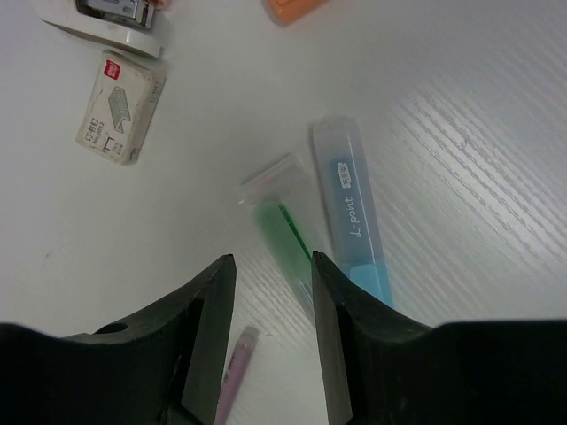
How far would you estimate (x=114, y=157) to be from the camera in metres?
0.191

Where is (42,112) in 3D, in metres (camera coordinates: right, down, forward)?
(-0.149, -0.063, 0.212)

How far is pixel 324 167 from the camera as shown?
0.176m

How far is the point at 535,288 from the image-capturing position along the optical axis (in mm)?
173

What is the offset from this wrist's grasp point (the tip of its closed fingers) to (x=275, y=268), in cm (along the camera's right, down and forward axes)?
(0.0, 1.1, 5.0)

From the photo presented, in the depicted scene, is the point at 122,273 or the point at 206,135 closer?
the point at 206,135

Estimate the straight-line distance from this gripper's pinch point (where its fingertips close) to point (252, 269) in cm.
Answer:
5.6

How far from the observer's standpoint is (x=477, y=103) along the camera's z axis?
0.538ft

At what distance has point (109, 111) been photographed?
0.187 metres

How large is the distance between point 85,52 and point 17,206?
112 mm

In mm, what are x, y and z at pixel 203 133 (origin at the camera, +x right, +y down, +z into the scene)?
(-45, -45, 194)

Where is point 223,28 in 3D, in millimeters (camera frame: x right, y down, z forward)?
(-32, -97, 181)

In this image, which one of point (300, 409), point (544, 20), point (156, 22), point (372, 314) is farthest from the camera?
point (300, 409)

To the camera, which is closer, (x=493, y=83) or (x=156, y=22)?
(x=493, y=83)

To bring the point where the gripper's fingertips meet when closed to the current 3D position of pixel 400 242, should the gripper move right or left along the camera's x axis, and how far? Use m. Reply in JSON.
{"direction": "right", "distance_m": 0.066}

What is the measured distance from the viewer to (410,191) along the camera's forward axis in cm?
17.7

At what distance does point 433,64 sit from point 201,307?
153mm

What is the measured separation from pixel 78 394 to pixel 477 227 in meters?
0.180

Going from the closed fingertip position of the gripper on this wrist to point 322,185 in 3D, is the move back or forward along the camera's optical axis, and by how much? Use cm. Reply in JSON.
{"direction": "forward", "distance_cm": 3.7}

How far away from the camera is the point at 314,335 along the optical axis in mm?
202

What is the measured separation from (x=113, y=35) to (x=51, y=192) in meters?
0.111

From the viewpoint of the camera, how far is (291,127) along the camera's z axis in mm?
184

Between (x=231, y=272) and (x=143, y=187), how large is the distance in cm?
10.3

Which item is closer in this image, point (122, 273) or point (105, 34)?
point (105, 34)

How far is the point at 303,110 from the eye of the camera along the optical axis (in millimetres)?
181

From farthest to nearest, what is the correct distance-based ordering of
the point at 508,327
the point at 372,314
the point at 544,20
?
the point at 544,20
the point at 372,314
the point at 508,327
